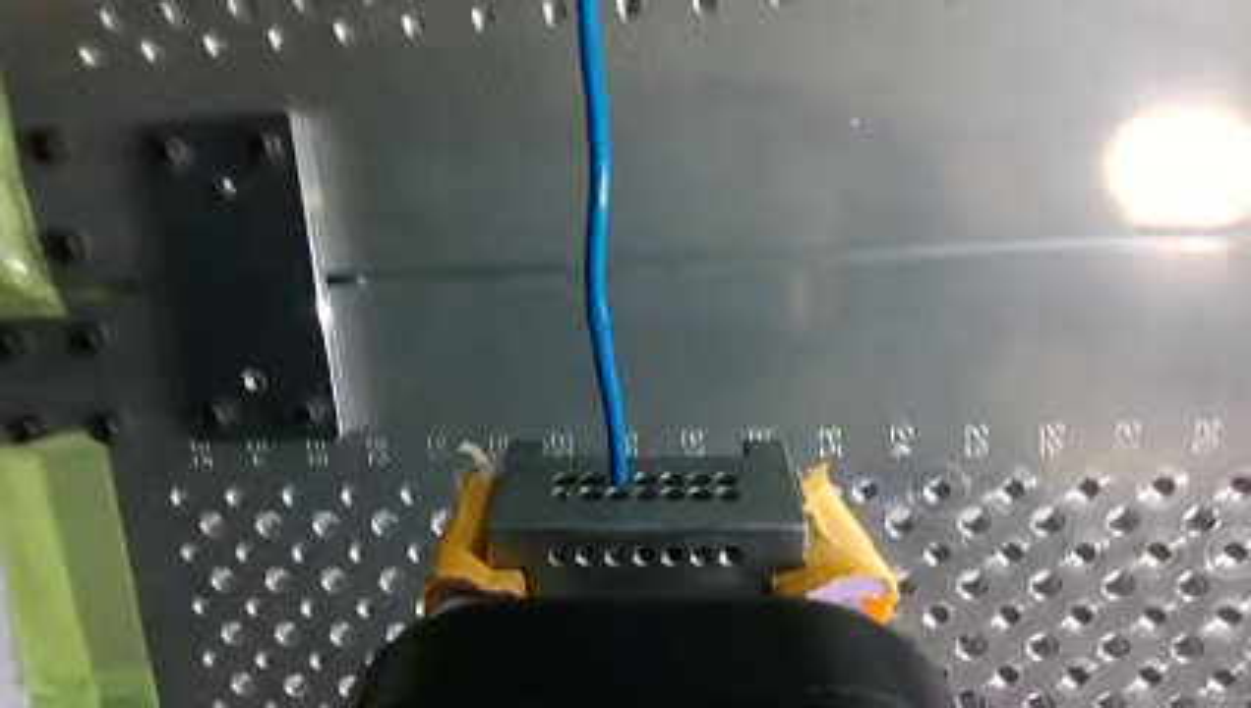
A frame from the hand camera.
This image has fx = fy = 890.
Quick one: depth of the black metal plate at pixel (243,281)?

26.8 cm

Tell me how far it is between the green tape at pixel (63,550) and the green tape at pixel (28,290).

9.0 cm

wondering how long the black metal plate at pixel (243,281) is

9.5 cm

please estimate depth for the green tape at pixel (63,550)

30.6 cm

